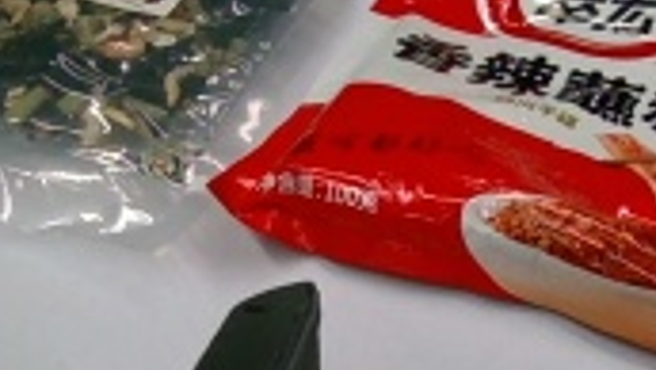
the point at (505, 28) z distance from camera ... 29.6 centimetres.
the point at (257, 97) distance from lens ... 27.4 centimetres.
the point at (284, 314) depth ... 9.6 centimetres.
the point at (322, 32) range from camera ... 30.4 centimetres.
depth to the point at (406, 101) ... 24.7 centimetres.
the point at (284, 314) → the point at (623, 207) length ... 13.7 centimetres.
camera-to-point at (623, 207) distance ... 20.7 centimetres.
